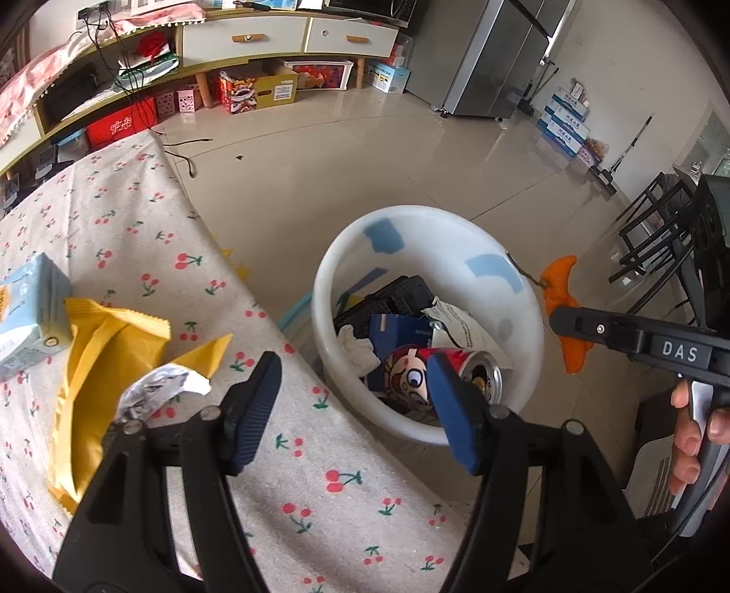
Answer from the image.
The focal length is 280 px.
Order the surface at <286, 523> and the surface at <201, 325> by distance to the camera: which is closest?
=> the surface at <286, 523>
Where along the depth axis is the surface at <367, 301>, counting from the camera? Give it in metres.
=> ~0.266 meters
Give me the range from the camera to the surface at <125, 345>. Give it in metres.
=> ~0.098 meters
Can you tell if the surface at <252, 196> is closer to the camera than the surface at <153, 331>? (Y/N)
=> N
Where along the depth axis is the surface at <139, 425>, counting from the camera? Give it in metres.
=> ~0.059 meters
